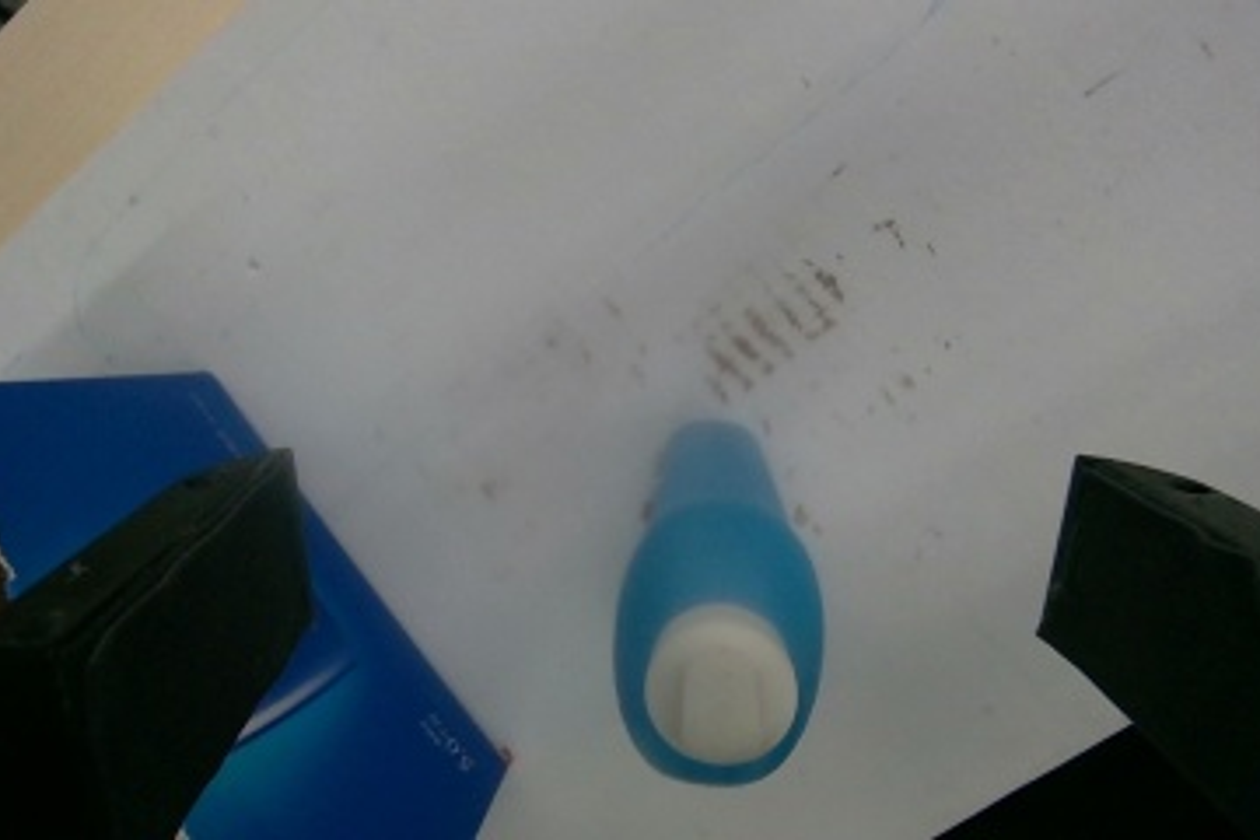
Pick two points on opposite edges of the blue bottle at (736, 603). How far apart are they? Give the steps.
Actual size ~ 5.0 cm
Edges: (621, 603), (820, 603)
Size in the image = 820 - 621 = 199 px
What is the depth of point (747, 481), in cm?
24.7
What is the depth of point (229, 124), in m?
0.358
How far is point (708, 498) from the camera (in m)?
0.202
